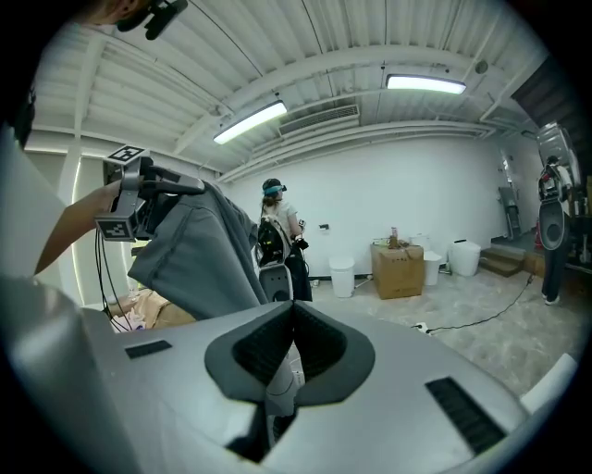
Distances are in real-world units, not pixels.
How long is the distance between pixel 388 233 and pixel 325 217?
1.169m

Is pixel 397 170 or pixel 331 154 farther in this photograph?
pixel 331 154

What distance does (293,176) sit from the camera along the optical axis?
2.701 metres

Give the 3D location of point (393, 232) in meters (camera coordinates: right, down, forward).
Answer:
(1.580, -0.025, 1.994)

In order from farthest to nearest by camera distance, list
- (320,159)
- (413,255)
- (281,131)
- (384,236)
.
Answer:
(320,159) > (384,236) > (281,131) > (413,255)

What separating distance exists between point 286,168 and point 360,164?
4.774 ft

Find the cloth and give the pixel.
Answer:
(199, 249)

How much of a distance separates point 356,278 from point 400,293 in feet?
3.107

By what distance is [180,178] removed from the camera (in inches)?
7.04

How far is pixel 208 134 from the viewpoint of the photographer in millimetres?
1812

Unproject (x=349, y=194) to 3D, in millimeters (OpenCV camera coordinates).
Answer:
(950, -703, 2351)

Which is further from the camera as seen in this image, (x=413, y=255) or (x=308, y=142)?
(x=308, y=142)

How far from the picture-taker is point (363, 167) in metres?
2.215

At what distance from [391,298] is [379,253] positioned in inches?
24.38

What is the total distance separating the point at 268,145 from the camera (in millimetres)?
2401

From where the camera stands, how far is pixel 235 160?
2.830 m

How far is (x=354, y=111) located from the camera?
1542 millimetres

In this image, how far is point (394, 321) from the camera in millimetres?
1106
